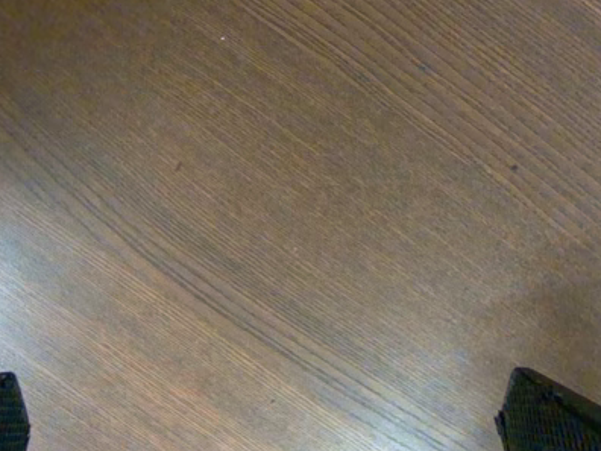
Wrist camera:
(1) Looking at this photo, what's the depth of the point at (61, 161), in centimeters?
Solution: Seen from the camera, the point at (61, 161) lies at a depth of 30.2 centimeters.
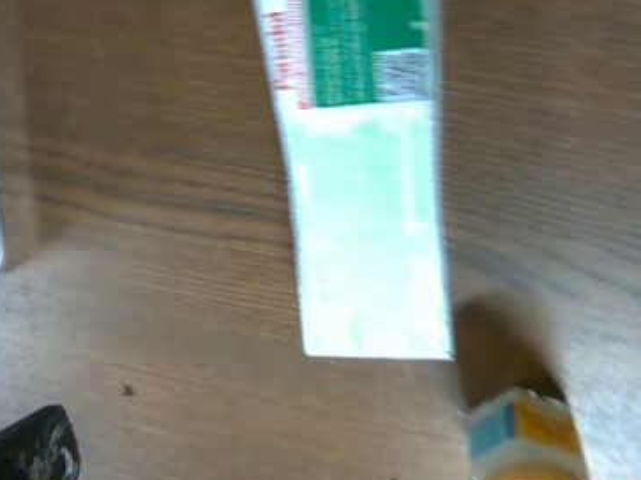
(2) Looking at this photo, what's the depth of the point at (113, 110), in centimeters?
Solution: Seen from the camera, the point at (113, 110) lies at a depth of 22.0 centimeters.
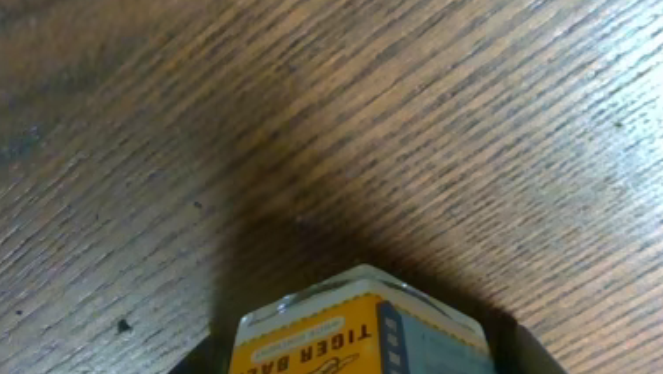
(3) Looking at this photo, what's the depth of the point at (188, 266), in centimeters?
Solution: Seen from the camera, the point at (188, 266) lies at a depth of 8.9 centimeters.
